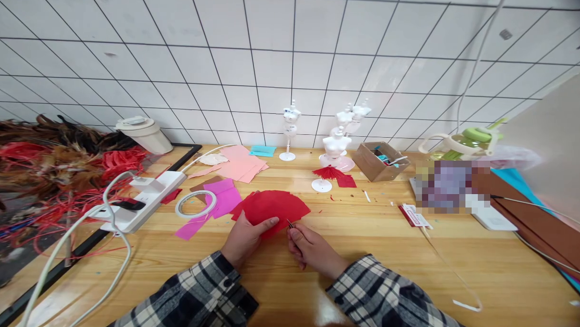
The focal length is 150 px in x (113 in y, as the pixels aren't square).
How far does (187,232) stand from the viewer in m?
0.349

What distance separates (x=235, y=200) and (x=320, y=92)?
1.555ft

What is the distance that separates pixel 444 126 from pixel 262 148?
0.676 m

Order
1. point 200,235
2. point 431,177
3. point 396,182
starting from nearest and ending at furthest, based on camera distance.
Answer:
point 200,235, point 431,177, point 396,182

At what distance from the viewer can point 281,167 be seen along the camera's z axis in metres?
0.530

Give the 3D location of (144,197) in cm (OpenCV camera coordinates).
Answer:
(-36.7, 11.4, 38.7)

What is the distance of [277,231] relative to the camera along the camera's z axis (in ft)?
0.990

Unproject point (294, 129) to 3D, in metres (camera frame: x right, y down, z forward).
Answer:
(0.015, -0.136, 0.454)

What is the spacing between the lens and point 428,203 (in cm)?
38.0

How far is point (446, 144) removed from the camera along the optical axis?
0.419 m

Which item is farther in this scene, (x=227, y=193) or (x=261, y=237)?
(x=227, y=193)

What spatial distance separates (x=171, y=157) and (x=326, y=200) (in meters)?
0.578

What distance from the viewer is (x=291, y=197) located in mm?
357

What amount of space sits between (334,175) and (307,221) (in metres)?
0.164

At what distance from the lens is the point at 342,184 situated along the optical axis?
46.7 cm

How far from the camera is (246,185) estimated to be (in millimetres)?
459

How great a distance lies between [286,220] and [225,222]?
162mm

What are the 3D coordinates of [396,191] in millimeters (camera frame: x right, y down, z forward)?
(332, 117, 455)

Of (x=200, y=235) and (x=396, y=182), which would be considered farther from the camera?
(x=396, y=182)

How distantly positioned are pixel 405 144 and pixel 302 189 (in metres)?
0.521

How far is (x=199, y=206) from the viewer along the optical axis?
39.7 centimetres

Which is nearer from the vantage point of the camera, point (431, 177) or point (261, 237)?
point (261, 237)

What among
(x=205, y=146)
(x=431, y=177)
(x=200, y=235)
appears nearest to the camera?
(x=200, y=235)
